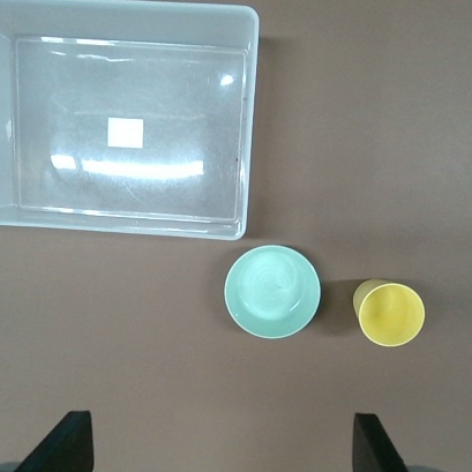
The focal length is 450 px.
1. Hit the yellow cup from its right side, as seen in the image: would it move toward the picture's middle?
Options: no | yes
yes
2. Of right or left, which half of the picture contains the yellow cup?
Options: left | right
right
